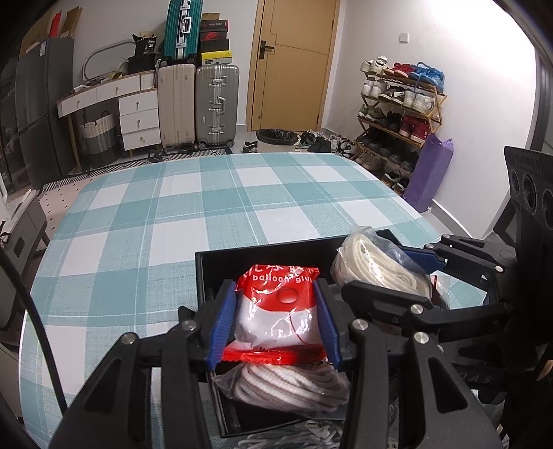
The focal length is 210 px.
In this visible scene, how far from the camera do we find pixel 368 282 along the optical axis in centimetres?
11.6

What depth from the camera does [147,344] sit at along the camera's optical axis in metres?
0.063

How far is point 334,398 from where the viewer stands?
7.5 centimetres

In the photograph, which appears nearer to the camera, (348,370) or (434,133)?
(348,370)

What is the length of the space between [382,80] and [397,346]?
5.910 ft

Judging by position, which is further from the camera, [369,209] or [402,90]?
[402,90]

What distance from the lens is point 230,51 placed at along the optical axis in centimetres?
125.3

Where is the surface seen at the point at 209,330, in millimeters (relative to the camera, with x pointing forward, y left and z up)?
(73, 26, -40)

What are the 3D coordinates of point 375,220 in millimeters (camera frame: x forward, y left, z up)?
(333, -172, 16)

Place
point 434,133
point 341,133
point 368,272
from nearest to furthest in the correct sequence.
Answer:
point 368,272 < point 434,133 < point 341,133

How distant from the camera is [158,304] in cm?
17.5

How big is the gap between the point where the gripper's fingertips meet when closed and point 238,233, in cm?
15.0

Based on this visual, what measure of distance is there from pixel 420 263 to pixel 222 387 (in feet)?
0.492

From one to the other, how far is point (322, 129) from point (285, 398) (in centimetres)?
273.5

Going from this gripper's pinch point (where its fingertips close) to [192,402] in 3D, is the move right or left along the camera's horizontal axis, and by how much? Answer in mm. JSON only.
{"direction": "left", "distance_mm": 22}

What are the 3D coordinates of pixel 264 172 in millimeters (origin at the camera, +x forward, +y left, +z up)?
(418, 22, 116)

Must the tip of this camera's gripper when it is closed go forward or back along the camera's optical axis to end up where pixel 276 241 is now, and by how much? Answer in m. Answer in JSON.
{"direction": "forward", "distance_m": 0.136}

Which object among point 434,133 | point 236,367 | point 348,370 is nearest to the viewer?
point 348,370

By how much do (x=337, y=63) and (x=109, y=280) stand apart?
272.5 centimetres

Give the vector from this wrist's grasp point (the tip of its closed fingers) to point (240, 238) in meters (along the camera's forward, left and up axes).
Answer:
(0.132, 0.043, 0.023)

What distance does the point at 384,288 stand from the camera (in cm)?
10.3

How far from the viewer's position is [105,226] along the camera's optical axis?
242mm

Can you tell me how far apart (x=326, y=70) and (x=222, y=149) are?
156.0cm

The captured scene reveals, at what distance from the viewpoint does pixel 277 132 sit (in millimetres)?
1258

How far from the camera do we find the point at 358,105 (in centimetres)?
174.9

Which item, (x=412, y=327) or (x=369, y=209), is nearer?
(x=412, y=327)

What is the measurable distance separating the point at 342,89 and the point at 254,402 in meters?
2.568
